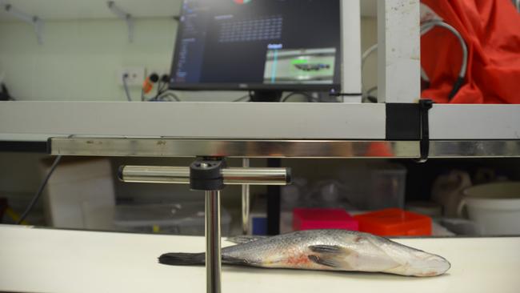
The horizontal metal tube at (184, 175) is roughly 2.0 cm across.
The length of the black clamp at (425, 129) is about 7.9 cm.
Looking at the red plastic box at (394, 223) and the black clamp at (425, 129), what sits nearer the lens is the black clamp.
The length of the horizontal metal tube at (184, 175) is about 21.6 cm.
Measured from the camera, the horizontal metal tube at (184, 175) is 49.9 cm away.
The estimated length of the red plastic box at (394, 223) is 19.7 cm.
